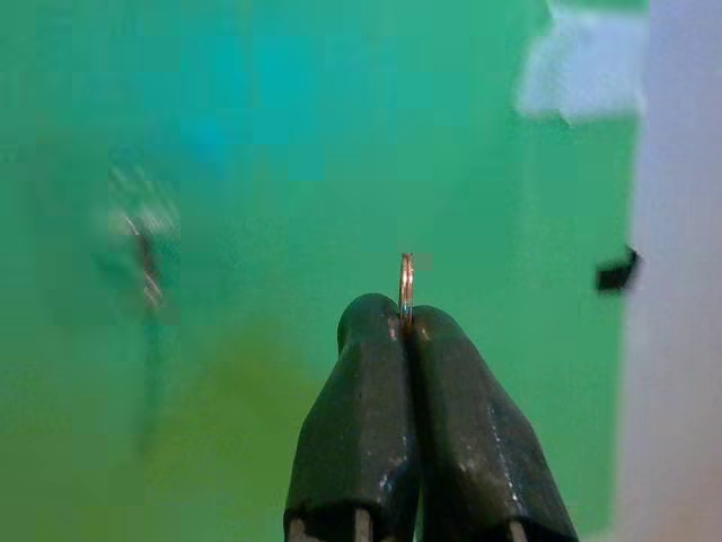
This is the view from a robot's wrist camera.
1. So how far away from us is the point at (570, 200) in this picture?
0.217 m
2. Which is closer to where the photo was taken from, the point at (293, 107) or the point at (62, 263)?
the point at (62, 263)
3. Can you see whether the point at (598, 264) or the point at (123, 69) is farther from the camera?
the point at (598, 264)
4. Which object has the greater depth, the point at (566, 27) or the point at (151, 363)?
the point at (566, 27)
